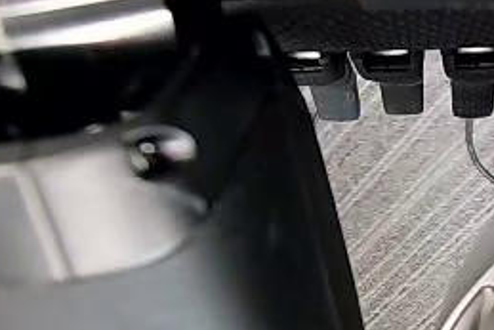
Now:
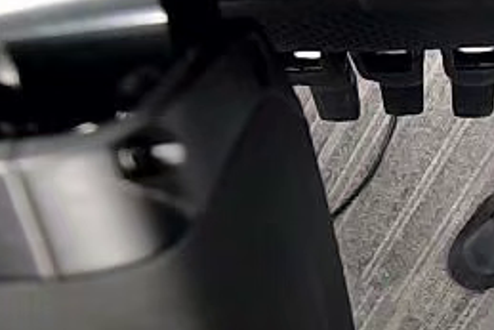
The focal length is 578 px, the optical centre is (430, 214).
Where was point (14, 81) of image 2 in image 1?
on the gripper
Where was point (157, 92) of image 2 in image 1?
on the gripper
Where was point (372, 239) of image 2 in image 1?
hidden
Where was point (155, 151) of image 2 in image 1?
on the gripper
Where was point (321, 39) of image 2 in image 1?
on the gripper
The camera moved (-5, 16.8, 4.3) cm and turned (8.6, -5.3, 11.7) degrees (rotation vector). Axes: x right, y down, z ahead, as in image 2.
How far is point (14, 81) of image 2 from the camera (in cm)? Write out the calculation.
Match in image 1: it moves with the camera, so can't triangulate
Depth: about 5.0 cm
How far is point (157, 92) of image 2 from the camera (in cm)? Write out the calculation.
Match in image 1: it moves with the camera, so can't triangulate
Depth: about 4.6 cm
